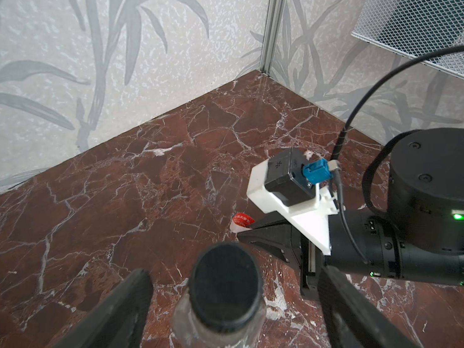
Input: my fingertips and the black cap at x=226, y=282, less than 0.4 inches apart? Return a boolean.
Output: false
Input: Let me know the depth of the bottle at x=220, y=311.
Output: approximately 3 inches
